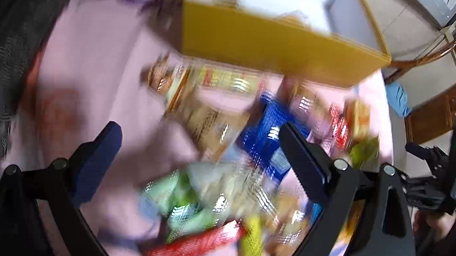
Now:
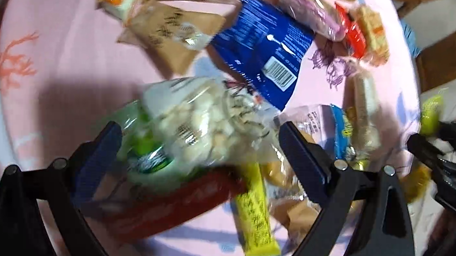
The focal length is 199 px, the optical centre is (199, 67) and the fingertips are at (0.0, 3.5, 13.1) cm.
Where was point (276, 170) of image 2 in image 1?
[270, 222]
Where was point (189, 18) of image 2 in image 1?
[223, 117]
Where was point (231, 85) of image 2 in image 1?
[247, 168]
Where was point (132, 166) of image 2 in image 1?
[173, 216]
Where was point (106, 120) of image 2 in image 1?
[151, 181]
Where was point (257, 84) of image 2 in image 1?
[264, 168]
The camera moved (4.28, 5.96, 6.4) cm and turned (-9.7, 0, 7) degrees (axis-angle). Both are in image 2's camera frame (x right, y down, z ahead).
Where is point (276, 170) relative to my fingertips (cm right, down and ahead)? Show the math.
Match in image 1: (270, 222)
Lens distortion: too large to triangulate
Depth by eye: about 14.1 cm
Right of the camera: about 6.4 cm
Down from the camera: about 8.6 cm
Offset = (right, down, depth) - fingertips = (6.4, 8.6, 14.1) - (0.0, 3.5, 13.1) = (6.4, 5.1, 1.0) cm
Is that point where the fingertips would close? no
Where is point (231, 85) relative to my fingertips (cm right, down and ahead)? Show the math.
Match in image 1: (247, 168)
Lens distortion: too large to triangulate
Depth by eye: about 15.1 cm
Right of the camera = (x - centre x) * depth / focal length = (231 - 199) * 15.1 / 199 = 2.4 cm
Down from the camera = (y - centre y) * depth / focal length = (85 - 67) * 15.1 / 199 = 1.4 cm
Offset = (right, down, depth) - fingertips = (2.4, 1.4, 15.1) - (0.0, 3.5, 13.1) = (2.4, -2.1, 2.0) cm
Is that point where the fingertips would close? no
